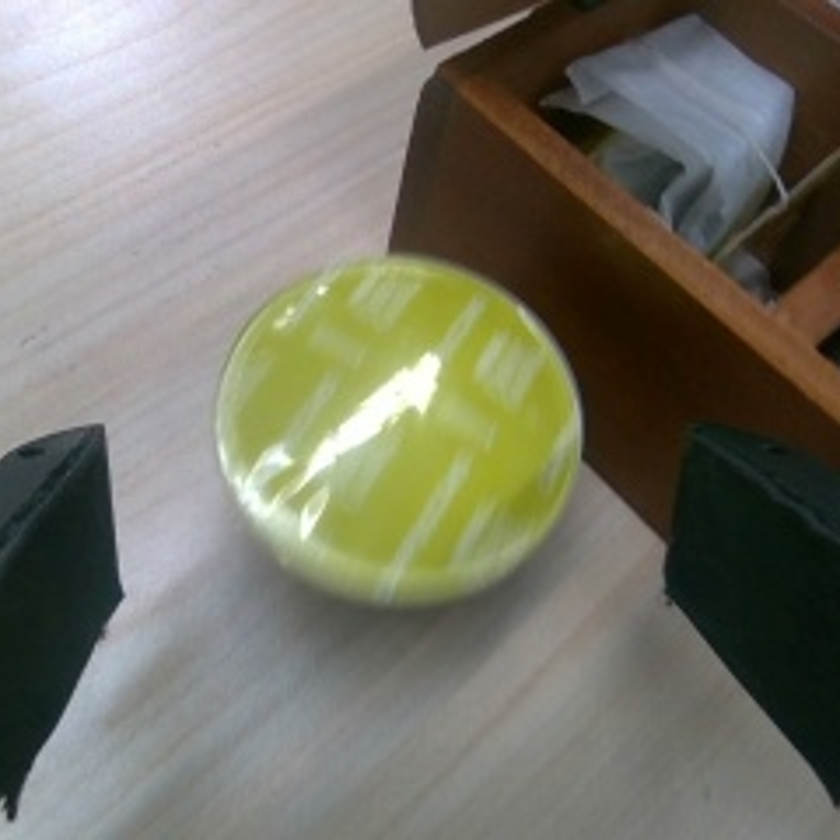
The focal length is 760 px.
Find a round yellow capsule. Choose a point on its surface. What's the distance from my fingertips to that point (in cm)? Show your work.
Where the fingertips would meet: at (383, 470), depth ≈ 11.4 cm
Round yellow capsule: at (400, 428), depth ≈ 10.8 cm
Forward = object depth − fingertip depth = 10.8 − 11.4 = -0.6 cm
Right of the fingertips ≈ 0.2 cm
Down from the fingertips ≈ -0.6 cm
Total distance = √(forward² + right² + down²) = √((-0.6)² + 0.2² + (-0.6)²) = 0.9 cm
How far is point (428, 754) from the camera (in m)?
0.127
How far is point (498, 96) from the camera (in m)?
0.117
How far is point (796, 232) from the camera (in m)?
0.149
